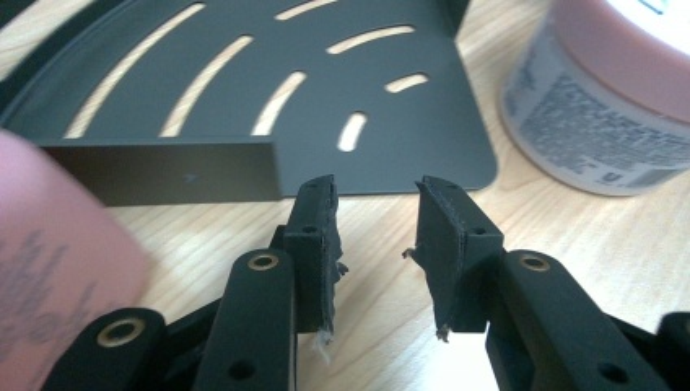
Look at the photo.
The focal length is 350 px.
Please tell me the depth of the pink jar located at <604, 98> as seen from the camera. A rough figure will do.
about 13 cm
Distance of the spot at <632, 289> from the lens? A rough figure will do.
about 14 cm
Estimate the distance between the camera and the spot at <529, 129>. A rough figure will do.
about 16 cm
What's the depth to the spot at <293, 263>? A rough figure will do.
about 7 cm
the spot at <373, 351> or the spot at <550, 175> nearer to camera
the spot at <373, 351>
